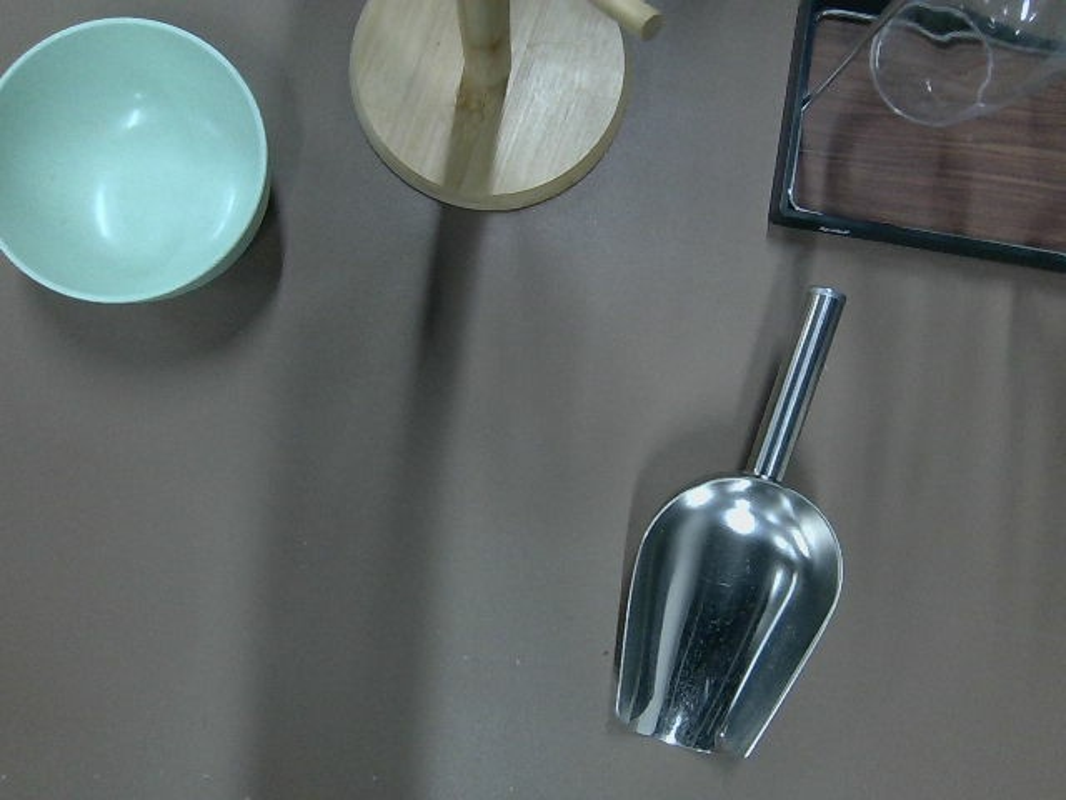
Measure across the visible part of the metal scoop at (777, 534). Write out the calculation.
True size ≈ 8.0 cm
Opposite edges: (693, 486), (841, 571)
Apparent size = √((841 − 693)² + (571 − 486)²) = 171 px
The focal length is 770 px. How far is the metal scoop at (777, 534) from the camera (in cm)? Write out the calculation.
Depth = focal length × true size ÷ apparent size = 770 × 8.0 ÷ 171 = 36.0 cm
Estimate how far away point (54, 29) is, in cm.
41.3
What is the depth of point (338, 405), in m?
0.403
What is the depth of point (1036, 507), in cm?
41.0
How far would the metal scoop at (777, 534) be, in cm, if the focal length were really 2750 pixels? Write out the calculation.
Depth = focal length × true size ÷ apparent size = 2750 × 8.0 ÷ 171 = 128.7 cm
